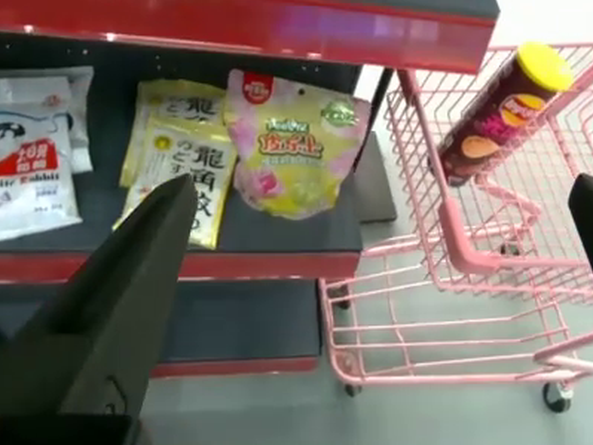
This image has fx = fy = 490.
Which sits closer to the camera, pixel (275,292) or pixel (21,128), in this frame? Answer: pixel (21,128)
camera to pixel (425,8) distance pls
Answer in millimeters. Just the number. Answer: 324
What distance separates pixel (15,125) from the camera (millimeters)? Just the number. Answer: 663
